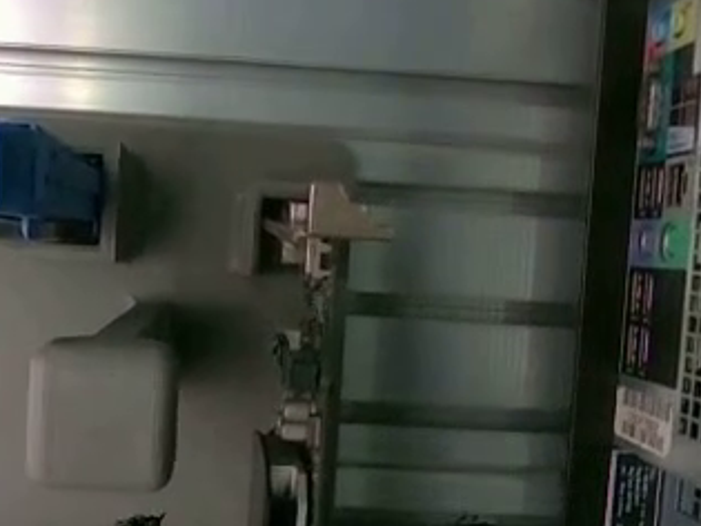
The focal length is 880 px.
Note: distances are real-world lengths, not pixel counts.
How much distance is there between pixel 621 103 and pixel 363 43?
91 mm

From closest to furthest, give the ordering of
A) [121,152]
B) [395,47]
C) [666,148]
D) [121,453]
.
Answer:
1. [121,453]
2. [121,152]
3. [666,148]
4. [395,47]

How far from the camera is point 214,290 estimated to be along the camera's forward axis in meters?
0.31

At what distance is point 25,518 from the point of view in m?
0.30

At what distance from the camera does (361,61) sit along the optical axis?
31.6cm

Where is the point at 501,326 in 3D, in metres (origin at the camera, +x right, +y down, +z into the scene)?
(0.054, 0.023, 0.326)

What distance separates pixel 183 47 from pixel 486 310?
144 mm

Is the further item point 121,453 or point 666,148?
point 666,148

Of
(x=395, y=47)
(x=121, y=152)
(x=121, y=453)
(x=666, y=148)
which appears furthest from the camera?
(x=395, y=47)

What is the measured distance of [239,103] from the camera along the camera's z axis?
311mm

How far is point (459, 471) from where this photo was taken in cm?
32.6

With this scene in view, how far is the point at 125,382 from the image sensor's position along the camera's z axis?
16.6 centimetres

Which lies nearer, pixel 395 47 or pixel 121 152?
pixel 121 152

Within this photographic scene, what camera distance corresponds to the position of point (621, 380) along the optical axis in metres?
0.31

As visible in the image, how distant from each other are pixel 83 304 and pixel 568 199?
0.18 meters

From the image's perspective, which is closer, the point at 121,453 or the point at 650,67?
the point at 121,453

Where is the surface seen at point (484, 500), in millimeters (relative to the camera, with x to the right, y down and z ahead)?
(49, 88, 327)

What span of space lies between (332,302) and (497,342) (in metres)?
0.11

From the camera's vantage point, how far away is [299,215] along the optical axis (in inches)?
10.08

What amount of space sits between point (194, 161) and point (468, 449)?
0.473 ft

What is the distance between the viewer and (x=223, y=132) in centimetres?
30.8

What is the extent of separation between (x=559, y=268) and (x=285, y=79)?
0.12 meters

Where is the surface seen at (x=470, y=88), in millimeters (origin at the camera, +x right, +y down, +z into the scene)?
(42, -62, 321)
